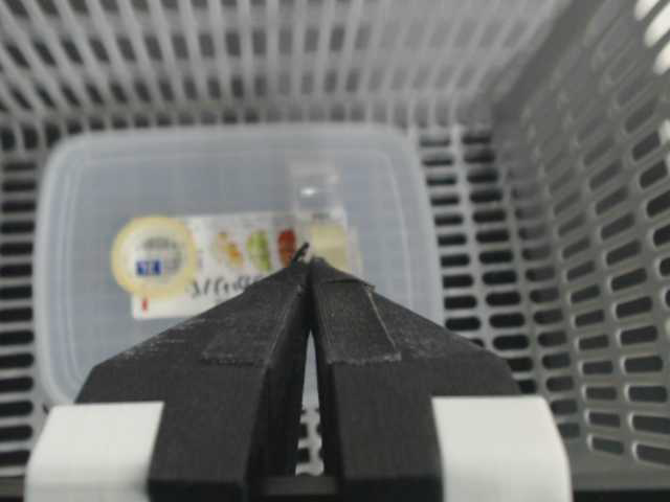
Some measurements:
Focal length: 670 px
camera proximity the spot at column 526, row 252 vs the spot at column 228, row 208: the spot at column 228, row 208
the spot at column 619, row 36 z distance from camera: 36 centimetres
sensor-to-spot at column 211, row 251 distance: 35 centimetres
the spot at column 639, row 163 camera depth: 35 centimetres
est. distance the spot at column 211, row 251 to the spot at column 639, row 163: 23 centimetres
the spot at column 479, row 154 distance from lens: 47 centimetres
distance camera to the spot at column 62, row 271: 34 centimetres
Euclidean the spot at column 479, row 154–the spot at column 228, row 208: 20 centimetres
